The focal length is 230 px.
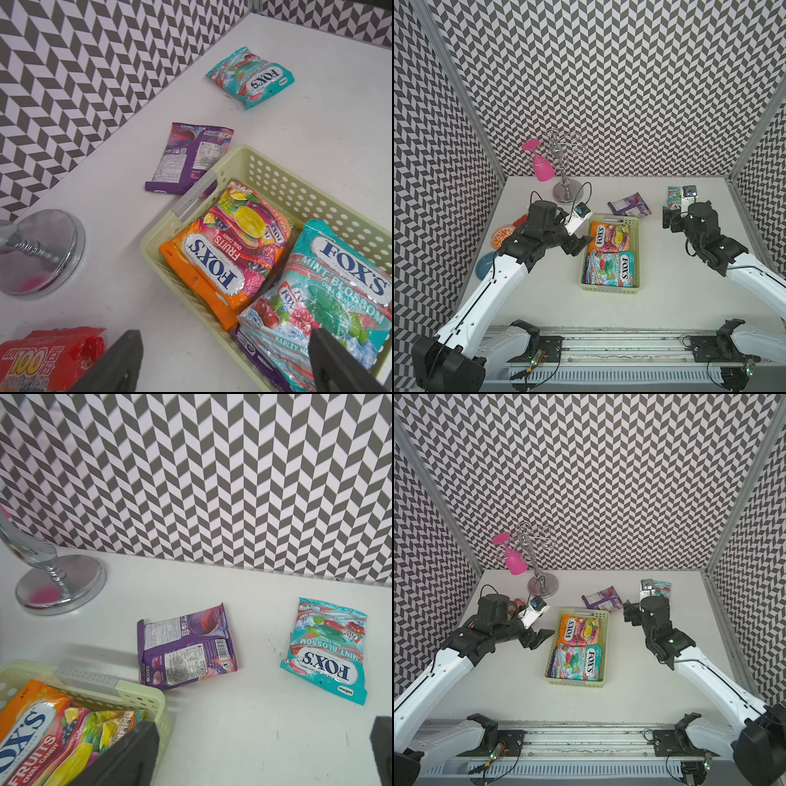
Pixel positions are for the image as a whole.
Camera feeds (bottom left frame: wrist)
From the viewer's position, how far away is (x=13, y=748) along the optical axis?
311 mm

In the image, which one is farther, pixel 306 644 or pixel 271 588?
pixel 271 588

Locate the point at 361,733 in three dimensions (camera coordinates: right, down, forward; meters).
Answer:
(0.239, 0.196, 0.275)

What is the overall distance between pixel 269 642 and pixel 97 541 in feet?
1.570

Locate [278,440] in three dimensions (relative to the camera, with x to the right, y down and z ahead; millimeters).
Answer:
(141, -235, 363)

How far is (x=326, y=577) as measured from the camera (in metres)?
0.497

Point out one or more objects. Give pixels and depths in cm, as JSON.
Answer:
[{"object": "purple bag", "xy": [188, 646], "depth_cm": 38.8}]

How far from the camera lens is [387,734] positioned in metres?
0.063

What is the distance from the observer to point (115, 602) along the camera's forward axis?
524 millimetres

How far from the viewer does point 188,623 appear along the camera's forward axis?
1.393 feet

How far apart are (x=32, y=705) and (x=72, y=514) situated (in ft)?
1.296

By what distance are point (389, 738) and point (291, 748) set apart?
0.926 feet

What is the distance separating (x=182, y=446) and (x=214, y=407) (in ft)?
0.258

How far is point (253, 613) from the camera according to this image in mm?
451

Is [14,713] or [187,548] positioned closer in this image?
[14,713]

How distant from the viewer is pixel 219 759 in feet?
0.965

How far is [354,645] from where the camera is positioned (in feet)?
1.094

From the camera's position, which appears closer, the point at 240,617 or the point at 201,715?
the point at 201,715
